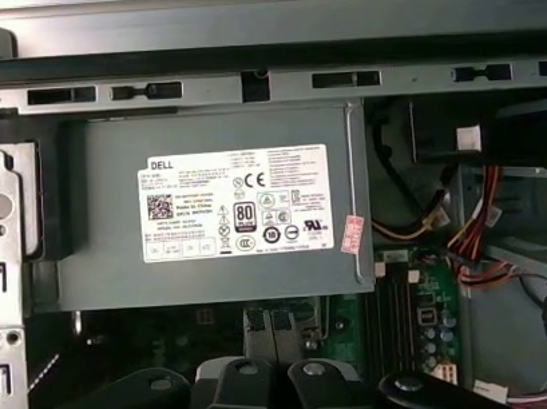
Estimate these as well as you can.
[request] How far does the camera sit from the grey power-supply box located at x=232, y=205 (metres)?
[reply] 0.215m.
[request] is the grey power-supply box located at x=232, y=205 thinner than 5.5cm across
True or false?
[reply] False
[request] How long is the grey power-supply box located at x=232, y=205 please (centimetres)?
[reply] It's 12.1cm long.
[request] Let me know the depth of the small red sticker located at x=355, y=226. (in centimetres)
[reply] Approximately 21.5cm.
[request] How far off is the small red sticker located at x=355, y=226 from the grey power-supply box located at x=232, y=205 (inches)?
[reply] About 2.0in, straight-line.
